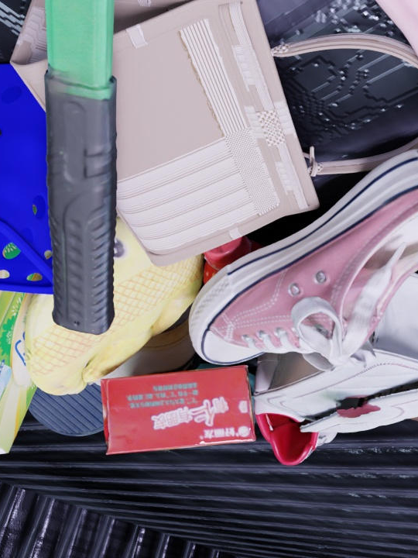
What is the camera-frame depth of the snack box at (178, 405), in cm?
63.8
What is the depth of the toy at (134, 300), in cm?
52.5
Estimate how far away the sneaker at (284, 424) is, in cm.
78.9
